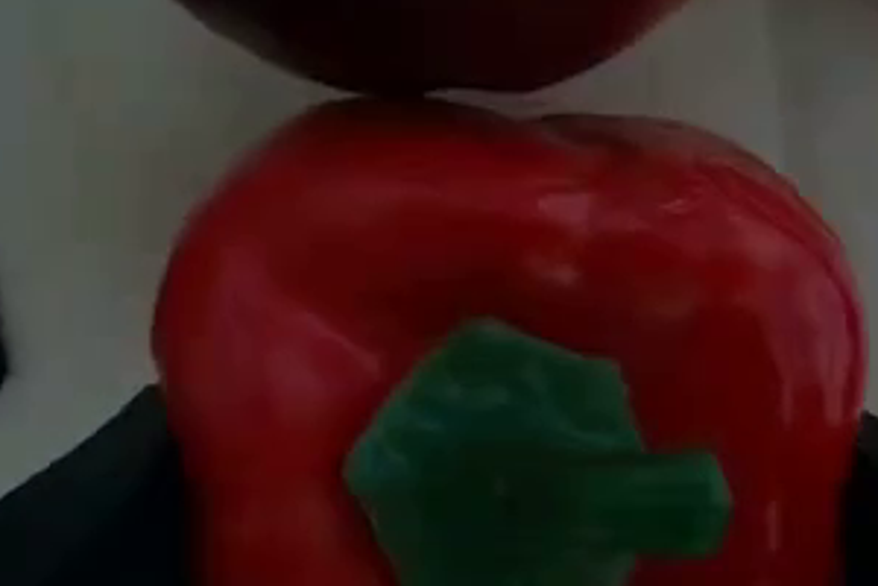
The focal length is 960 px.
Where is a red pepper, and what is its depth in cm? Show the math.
Location: (510, 440)
Endpoints: (182, 442), (850, 442)
Size in pixels = 850 − 182 = 668 px
Actual size ≈ 5.8 cm
Distance = focal length × actual size / size in pixels = 960 × 5.8 / 668 = 8.3 cm
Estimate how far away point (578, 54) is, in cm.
8.9
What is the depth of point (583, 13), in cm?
8.4
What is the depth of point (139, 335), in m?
0.156
